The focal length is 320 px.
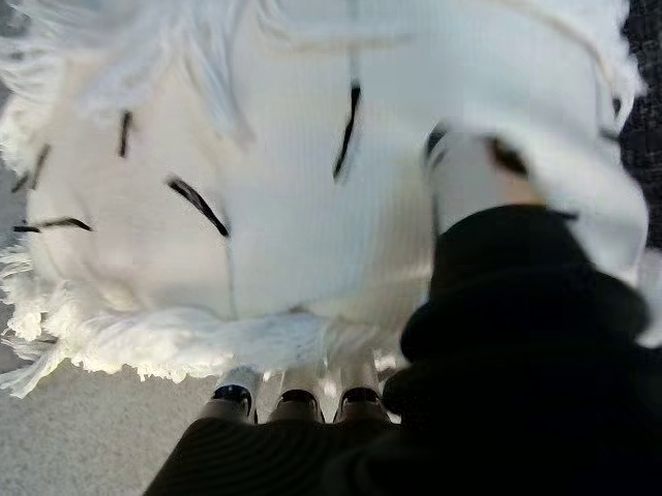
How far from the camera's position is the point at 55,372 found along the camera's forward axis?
0.28 meters

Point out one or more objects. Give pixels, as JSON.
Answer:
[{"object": "cushion", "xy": [278, 206]}]
